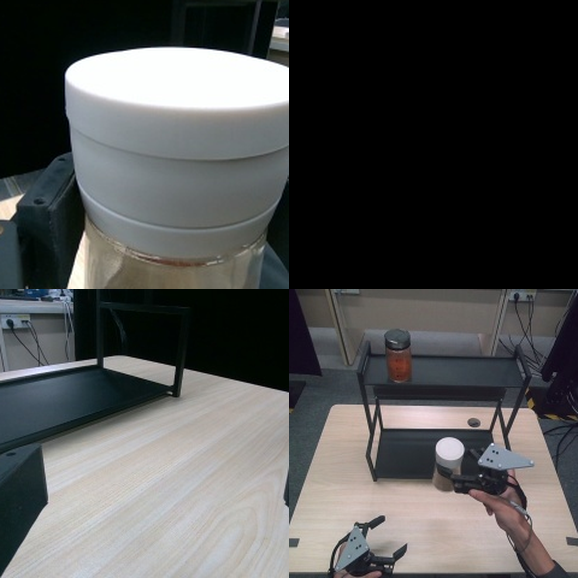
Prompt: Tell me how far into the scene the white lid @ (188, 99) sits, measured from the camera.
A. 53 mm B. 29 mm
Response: A

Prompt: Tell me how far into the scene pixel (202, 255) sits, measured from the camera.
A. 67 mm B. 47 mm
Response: A

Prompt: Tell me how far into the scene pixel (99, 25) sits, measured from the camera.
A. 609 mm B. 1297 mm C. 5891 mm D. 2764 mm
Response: B

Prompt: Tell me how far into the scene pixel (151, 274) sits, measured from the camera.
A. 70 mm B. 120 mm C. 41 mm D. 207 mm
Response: A

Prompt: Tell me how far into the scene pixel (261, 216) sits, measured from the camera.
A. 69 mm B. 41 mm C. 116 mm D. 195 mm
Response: A

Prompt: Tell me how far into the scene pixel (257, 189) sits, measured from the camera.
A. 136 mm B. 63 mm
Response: B

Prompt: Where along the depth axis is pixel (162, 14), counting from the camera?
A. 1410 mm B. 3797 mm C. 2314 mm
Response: A

